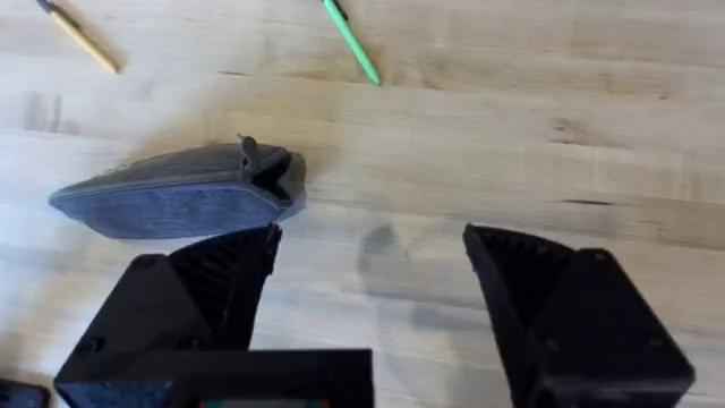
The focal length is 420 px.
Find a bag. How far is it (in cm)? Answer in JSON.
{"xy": [218, 188], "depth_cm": 38.0}
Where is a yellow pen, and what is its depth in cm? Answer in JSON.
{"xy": [59, 16], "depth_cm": 50.0}
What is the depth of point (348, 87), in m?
0.462
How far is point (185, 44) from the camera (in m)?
0.487
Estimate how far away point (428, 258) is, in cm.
44.1
